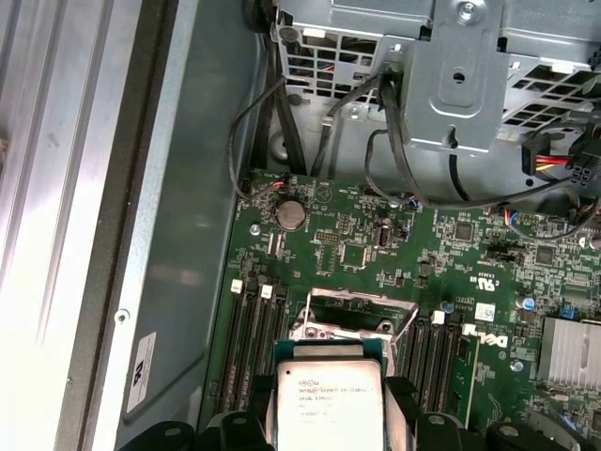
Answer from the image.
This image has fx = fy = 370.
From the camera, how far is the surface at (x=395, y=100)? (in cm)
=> 19.7 cm.
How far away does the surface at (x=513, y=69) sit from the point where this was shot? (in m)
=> 0.198 m.
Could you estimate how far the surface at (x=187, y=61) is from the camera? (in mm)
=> 123 mm.
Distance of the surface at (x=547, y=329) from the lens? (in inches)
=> 9.8 in.
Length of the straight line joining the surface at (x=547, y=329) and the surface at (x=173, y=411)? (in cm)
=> 24.5 cm.
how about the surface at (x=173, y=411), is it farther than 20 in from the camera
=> No.
